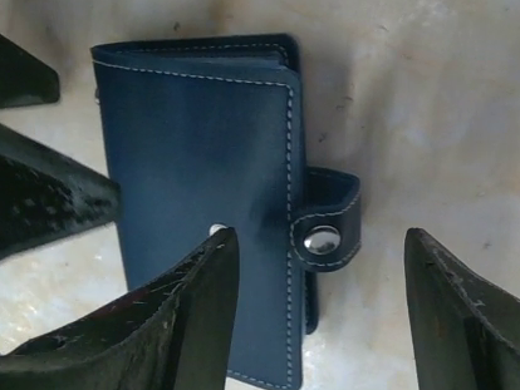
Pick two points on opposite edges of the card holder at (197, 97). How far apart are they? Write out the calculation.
Actual span ≈ 11.4 cm
Opposite edges: (213, 38), (263, 386)
Apparent span = √((263 - 213)² + (386 - 38)²) = 352 px
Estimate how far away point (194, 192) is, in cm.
16.5
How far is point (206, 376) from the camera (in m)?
0.10
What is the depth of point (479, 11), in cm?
14.8
